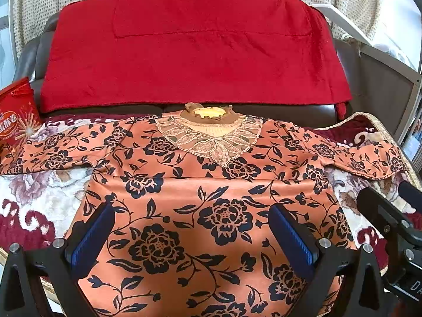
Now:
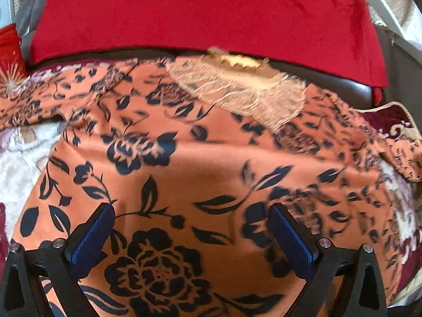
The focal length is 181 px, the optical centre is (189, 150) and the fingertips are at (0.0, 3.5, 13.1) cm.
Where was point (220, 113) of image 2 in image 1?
[191, 157]
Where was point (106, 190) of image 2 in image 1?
[126, 208]
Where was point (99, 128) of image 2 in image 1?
[117, 172]
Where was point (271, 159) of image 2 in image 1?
[216, 183]
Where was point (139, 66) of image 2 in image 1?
[136, 123]
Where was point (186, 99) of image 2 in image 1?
[170, 149]
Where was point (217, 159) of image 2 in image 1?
[184, 186]
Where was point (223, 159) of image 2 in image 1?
[188, 186]
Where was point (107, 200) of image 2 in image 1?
[128, 212]
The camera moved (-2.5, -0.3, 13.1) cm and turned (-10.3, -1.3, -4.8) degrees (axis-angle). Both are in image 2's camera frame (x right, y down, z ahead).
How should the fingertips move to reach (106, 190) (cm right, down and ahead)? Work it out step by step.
Same point in image 1: (126, 208)
Lens distortion: significant, but it mostly cancels in the depth
Corrected for the turn = (126, 208) rotated by (10.3, 1.3, 4.8) degrees = (130, 168)
Disparity in x = 130 - 106 = 24 px
Pixels from centre = 130 - 189 = -59 px
Depth = (focal length * move right - pixels from centre * move ahead) / disparity = (181 * (-2.5) - (-59) * 13.1) / 24 = (-452.5 - (-772.9)) / 24 = 320.4 / 24 = 13.3 cm
Right of the camera ≈ -6.7 cm
Down from the camera ≈ 3.3 cm
From the fingertips = (right, down, depth) - fingertips = (-6.7, 3.3, 13.3) - (0.0, 3.5, 13.1) = (-6.7, -0.2, 0.2) cm
If I closed now, would that point be between the fingertips? no
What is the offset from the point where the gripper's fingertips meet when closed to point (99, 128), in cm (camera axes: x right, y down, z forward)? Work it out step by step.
Same point in image 1: (117, 172)
Lens distortion: significant, but it mostly cancels in the depth
Corrected for the turn = (117, 172) rotated by (10.3, 1.3, 4.8) degrees = (122, 133)
Disparity in x = 122 - 99 = 23 px
Pixels from centre = 122 - 189 = -67 px
Depth = (focal length * move right - pixels from centre * move ahead) / disparity = (181 * (-2.5) - (-67) * 13.1) / 23 = (-452.5 - (-877.7)) / 23 = 425.2 / 23 = 18.5 cm
Right of the camera ≈ -10.2 cm
Down from the camera ≈ -2.5 cm
From the fingertips = (right, down, depth) - fingertips = (-10.2, -2.5, 18.5) - (0.0, 3.5, 13.1) = (-10.2, -6.0, 5.4) cm
If I closed now, would that point be between the fingertips? no
